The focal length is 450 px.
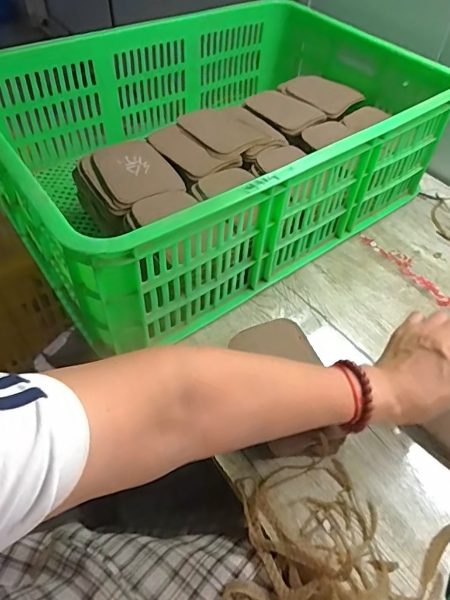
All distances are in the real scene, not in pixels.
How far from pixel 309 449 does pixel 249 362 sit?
173 mm

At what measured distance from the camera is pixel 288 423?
0.351 m

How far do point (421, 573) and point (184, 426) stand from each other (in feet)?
0.885

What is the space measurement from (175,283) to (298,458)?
21.6 centimetres

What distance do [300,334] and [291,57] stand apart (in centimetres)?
62.5

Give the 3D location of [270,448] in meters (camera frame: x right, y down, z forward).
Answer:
(0.045, 0.142, 0.455)

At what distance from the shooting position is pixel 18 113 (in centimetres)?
65.8

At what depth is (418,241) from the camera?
2.234 feet

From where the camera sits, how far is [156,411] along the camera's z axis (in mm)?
286

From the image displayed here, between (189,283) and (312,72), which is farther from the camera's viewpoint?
(312,72)

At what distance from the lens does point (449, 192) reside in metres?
0.763

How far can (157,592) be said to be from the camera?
41.1 cm

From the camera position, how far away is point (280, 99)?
751 millimetres

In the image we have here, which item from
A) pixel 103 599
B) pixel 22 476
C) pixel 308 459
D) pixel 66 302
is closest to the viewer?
pixel 22 476

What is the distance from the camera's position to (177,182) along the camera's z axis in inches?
22.27

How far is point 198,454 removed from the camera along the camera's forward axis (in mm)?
323

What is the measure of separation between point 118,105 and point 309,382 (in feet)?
2.024

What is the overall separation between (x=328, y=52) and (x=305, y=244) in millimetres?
400

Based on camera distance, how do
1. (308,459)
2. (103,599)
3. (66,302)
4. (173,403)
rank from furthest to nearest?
1. (66,302)
2. (308,459)
3. (103,599)
4. (173,403)

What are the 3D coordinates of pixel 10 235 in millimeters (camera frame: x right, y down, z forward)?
(-622, -190, 1304)

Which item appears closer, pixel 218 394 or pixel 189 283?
pixel 218 394

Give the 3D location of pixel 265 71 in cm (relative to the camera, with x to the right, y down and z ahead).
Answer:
(8.4, -47.9, 88.6)

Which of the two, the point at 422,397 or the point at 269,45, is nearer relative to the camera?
the point at 422,397
